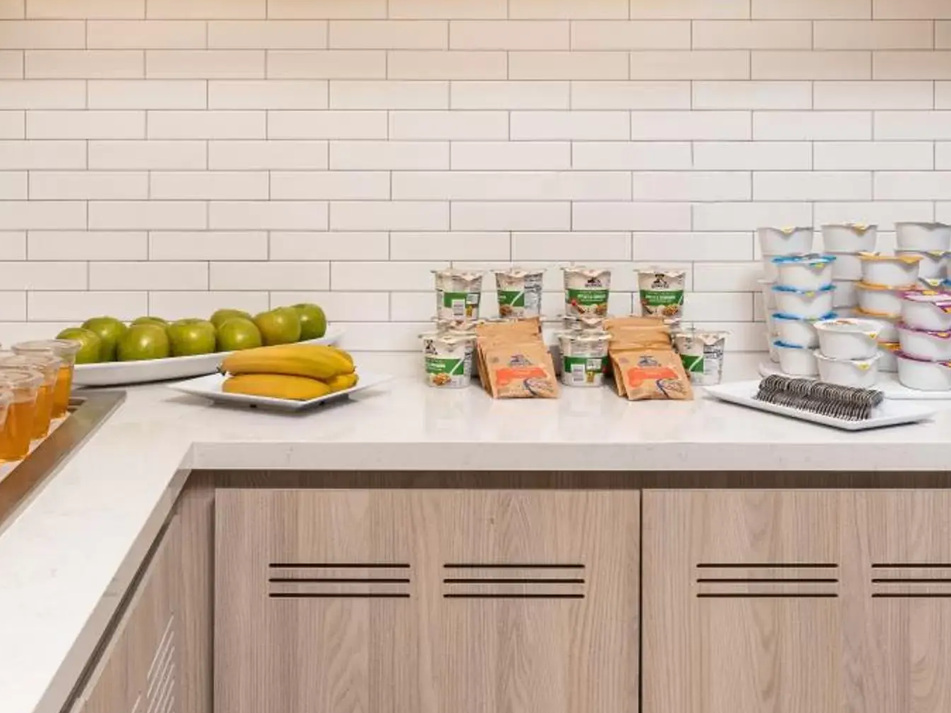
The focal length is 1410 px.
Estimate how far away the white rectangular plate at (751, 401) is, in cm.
241.0
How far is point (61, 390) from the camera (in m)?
2.285
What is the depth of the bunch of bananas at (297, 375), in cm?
248.2
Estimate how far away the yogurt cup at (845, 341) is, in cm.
257.0
